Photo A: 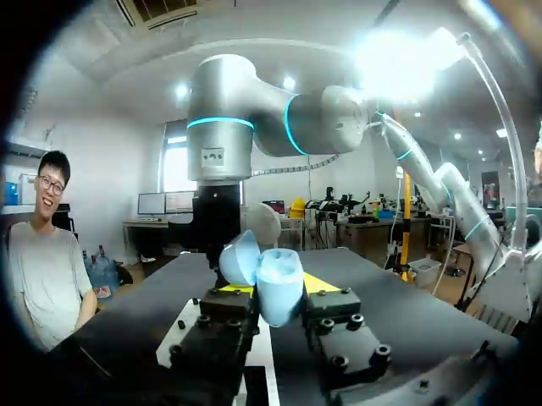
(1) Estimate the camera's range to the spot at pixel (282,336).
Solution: About 0.21 metres.
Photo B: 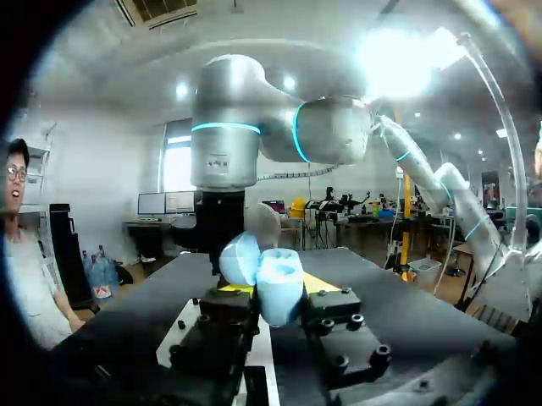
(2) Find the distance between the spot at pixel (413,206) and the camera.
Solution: Somewhere near 1.75 metres.
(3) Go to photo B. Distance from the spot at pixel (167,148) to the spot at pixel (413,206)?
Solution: Around 4.02 metres.
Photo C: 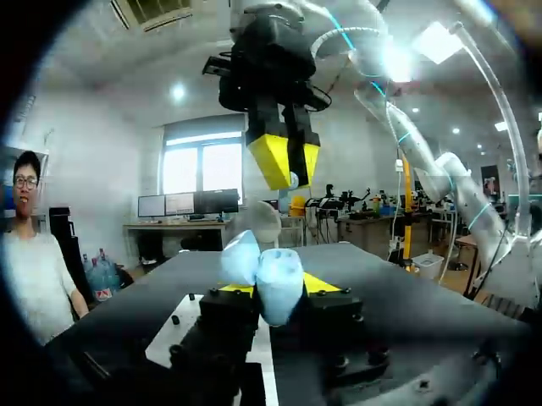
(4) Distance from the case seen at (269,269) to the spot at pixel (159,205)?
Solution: I get 2.84 metres.
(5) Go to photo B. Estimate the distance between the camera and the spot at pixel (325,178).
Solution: Maybe 2.82 metres.
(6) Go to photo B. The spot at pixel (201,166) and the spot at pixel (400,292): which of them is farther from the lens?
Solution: the spot at pixel (400,292)
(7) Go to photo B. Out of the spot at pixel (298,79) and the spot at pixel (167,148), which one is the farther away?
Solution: The spot at pixel (167,148), by depth.
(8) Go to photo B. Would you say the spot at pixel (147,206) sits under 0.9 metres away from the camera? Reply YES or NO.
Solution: NO.
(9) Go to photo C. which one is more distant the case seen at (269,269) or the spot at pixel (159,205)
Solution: the spot at pixel (159,205)
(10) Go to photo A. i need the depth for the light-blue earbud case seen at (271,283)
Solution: Roughly 0.09 metres.
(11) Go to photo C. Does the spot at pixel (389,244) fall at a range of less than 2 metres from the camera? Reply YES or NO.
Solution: YES.
